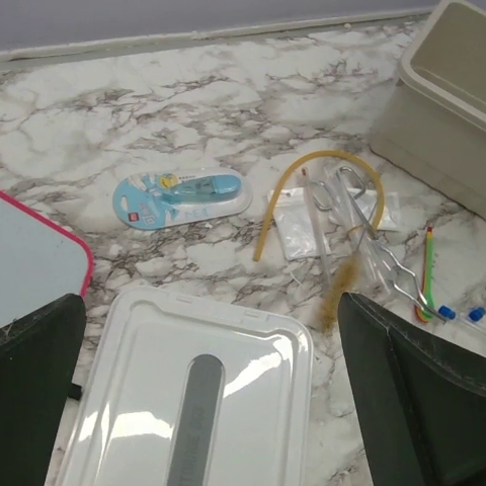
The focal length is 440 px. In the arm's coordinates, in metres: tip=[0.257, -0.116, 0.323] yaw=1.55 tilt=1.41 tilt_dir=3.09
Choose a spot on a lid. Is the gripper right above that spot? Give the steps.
Lid: pixel (193, 415)
Spot straight below the gripper: (166, 430)
Gap right in the picture ≈ 0.024 m
Gap up in the picture ≈ 0.013 m
Picture right, in the arm's axes = (cos(yaw), sin(yaw)) = (cos(1.55), sin(1.55)) = (0.021, 1.000)
Picture up, in the arm's axes = (-sin(yaw), cos(yaw)) = (-1.000, 0.021)
Move = gap right * picture right + gap up * picture up = 0.024 * (0.021, 1.000) + 0.013 * (-1.000, 0.021) = (-0.012, 0.024) m
Goal = tip + move = (0.257, -0.116) + (-0.012, 0.024) = (0.245, -0.092) m
Distance to move = sqrt((-0.012)^2 + 0.024^2) = 0.027 m
Lined up (within 0.02 m)? 0.027 >= 0.02, so no
